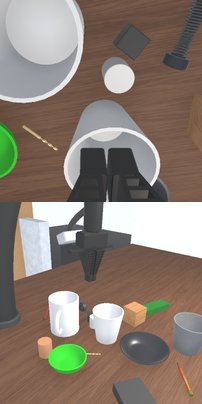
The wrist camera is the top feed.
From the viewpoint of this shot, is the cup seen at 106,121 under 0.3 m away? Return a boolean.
True
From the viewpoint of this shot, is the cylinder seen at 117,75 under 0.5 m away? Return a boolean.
True
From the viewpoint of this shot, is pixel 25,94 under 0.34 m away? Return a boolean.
True
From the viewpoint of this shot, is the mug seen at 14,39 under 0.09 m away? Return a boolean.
False
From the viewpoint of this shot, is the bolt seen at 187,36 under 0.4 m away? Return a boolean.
True
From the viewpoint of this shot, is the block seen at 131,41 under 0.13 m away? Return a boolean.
False
